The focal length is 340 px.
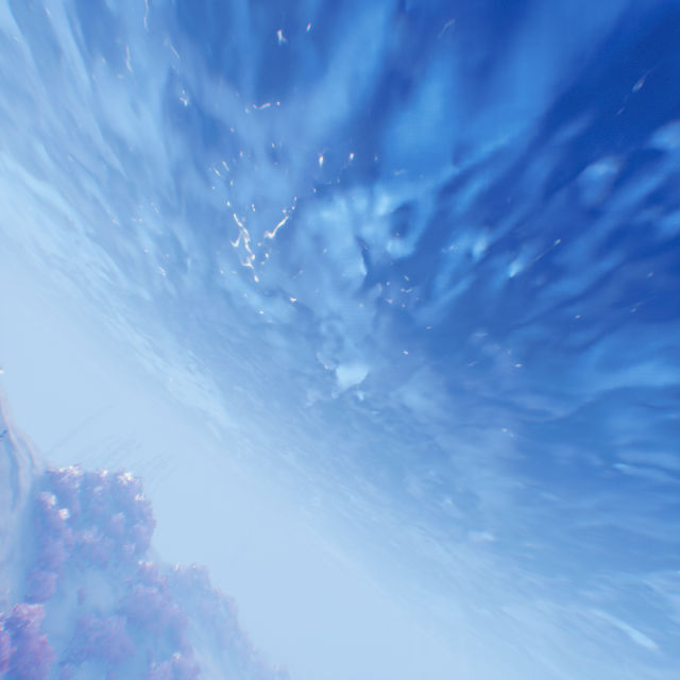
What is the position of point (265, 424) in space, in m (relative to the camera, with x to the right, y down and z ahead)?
(-6.08, 6.85, 27.58)

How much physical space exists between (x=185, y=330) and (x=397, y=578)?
35907 millimetres

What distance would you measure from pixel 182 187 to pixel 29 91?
8781 mm

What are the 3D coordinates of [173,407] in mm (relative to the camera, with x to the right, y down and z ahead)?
(-22023, 8936, 45031)

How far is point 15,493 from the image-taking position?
9.80 meters

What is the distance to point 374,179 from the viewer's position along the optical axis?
339 inches

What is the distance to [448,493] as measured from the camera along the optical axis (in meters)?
17.8

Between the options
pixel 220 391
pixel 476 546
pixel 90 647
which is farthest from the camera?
pixel 220 391

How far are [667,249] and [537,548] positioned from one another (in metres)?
16.0

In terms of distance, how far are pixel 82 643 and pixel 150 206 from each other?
1610 cm

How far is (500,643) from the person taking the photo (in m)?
32.3

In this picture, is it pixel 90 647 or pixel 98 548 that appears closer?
pixel 90 647

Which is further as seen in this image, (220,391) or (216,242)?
(220,391)

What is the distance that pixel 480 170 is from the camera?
718 centimetres

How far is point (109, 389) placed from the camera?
72.1 meters

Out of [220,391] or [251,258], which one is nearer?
[251,258]

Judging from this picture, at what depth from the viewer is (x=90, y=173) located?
1630 centimetres

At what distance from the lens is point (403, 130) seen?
749 centimetres

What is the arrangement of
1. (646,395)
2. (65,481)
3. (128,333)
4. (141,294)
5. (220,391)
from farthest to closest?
(128,333) → (220,391) → (141,294) → (65,481) → (646,395)

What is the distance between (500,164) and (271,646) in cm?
5320

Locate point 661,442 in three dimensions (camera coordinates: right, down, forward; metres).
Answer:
(8.56, 2.73, 9.05)

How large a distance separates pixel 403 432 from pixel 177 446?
70.7 meters

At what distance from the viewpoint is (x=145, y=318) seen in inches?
1043
